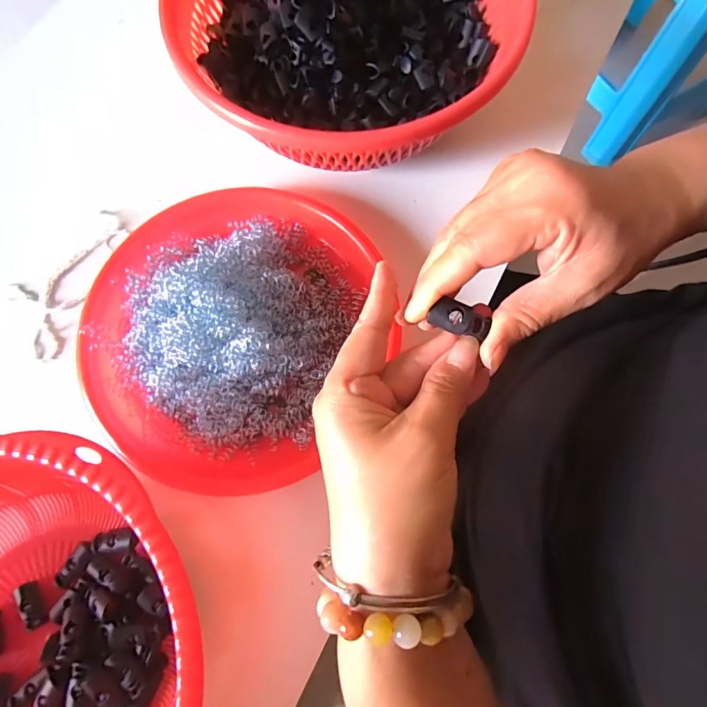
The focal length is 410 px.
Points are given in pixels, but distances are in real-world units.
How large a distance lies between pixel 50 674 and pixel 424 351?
11.45 inches

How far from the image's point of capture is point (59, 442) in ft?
0.703

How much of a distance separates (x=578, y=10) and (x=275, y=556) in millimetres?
589

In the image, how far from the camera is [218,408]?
0.285m

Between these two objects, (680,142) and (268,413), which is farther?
(268,413)

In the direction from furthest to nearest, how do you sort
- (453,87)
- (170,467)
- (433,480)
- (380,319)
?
(453,87)
(170,467)
(380,319)
(433,480)

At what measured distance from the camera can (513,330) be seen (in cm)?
18.5

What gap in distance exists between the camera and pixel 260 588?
0.277m

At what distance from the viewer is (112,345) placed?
0.991ft

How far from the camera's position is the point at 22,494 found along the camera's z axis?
0.888 feet

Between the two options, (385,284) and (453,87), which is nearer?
(385,284)

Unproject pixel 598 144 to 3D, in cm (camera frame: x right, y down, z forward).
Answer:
(53.7, -45.9, 90.3)

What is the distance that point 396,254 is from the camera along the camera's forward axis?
1.105 ft

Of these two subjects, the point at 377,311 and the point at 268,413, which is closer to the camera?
the point at 377,311

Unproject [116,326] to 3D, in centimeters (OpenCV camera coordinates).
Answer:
(-17.8, -2.0, 30.9)

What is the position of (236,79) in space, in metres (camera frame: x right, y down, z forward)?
(-0.087, -0.204, 0.305)

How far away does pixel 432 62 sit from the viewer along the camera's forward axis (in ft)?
1.035

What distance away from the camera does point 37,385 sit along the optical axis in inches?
12.27

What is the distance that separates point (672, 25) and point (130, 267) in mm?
957

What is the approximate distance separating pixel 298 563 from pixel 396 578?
0.157 m

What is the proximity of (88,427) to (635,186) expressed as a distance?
363 millimetres

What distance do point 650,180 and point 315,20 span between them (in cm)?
24.1

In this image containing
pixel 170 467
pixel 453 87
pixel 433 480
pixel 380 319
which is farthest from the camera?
pixel 453 87
